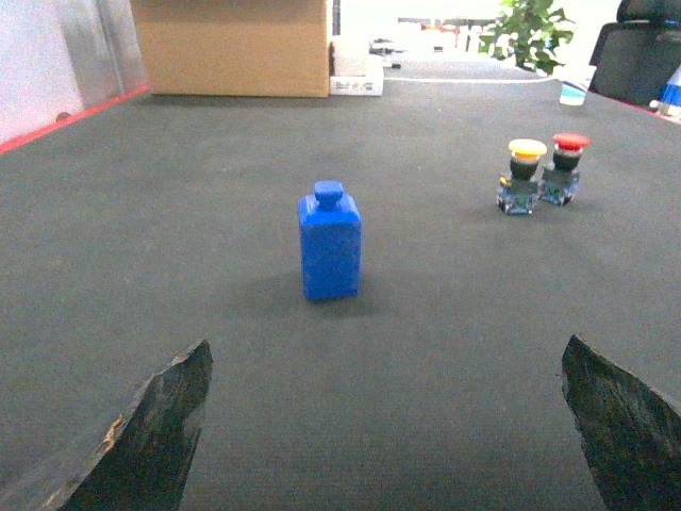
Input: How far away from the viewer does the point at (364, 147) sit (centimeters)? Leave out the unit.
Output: 74
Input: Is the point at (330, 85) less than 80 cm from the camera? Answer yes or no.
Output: no
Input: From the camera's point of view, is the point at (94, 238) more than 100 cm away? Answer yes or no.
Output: no
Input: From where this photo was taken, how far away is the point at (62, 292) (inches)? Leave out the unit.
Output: 14
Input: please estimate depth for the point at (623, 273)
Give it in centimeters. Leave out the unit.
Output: 40
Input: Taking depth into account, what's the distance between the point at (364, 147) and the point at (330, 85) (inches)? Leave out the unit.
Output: 19
